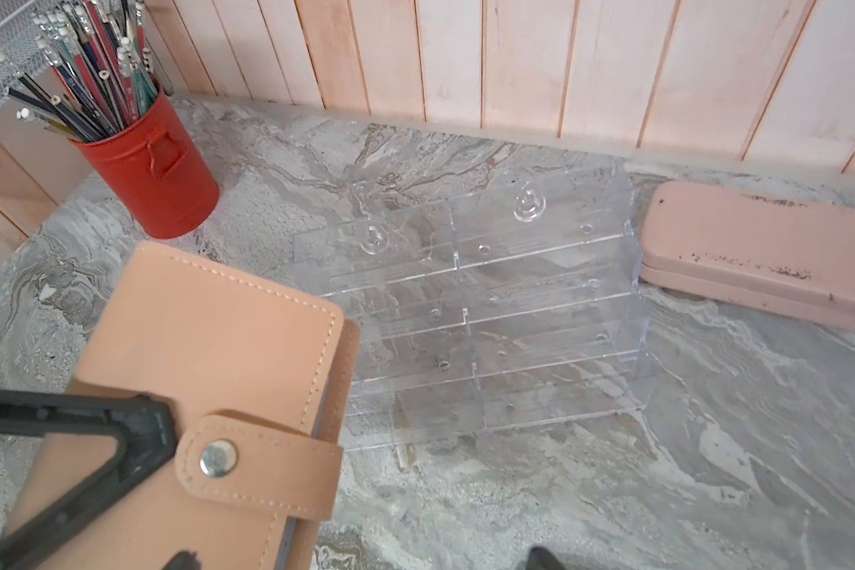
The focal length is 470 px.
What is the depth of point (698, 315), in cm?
31.6
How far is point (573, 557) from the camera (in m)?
0.260
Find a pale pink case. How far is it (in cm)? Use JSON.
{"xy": [853, 270], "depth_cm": 27.6}
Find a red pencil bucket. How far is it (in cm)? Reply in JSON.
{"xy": [150, 165], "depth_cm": 42.7}
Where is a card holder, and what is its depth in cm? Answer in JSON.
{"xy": [206, 337], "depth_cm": 13.7}
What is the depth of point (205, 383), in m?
0.133
